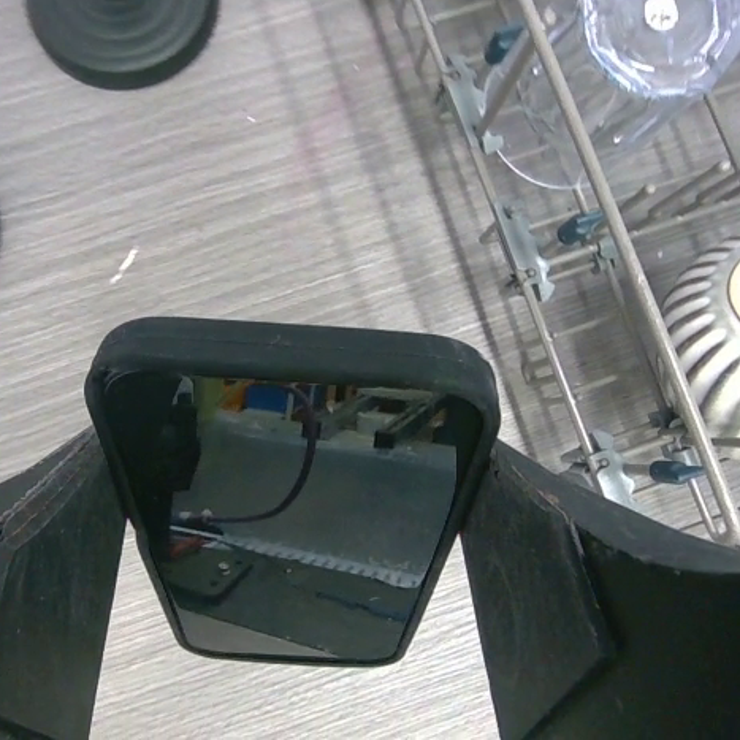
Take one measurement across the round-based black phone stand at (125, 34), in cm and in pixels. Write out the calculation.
Actual span ≈ 10.0 cm
Endpoints: (35, 34), (211, 34)
Apparent span = 211 - 35 = 176 px
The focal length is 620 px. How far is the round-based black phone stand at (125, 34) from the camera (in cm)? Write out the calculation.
Distance from the camera = focal length · actual span / apparent span = 620 · 10.0 / 176 = 35.2 cm
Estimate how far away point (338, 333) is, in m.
0.11
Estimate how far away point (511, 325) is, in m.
0.35
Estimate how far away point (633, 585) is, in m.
0.07
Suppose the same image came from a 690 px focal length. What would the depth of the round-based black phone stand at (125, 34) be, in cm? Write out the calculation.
Distance from the camera = focal length · actual span / apparent span = 690 · 10.0 / 176 = 39.2 cm
